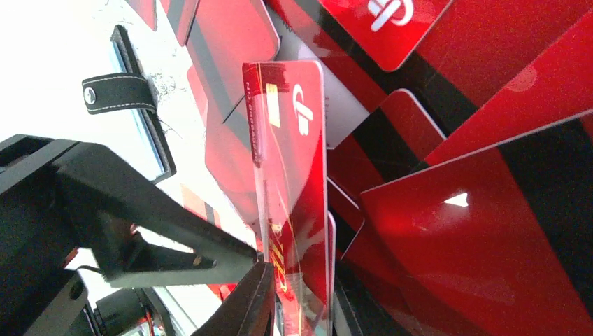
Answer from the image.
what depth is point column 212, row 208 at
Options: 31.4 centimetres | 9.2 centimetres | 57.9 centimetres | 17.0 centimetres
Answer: 17.0 centimetres
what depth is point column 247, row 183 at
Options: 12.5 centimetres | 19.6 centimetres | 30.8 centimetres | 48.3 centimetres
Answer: 12.5 centimetres
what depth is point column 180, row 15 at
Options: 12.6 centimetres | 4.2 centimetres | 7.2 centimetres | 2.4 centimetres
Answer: 12.6 centimetres
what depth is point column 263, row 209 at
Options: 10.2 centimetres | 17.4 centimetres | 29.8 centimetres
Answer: 10.2 centimetres
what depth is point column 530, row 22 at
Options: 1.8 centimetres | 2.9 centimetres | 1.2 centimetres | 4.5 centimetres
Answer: 4.5 centimetres
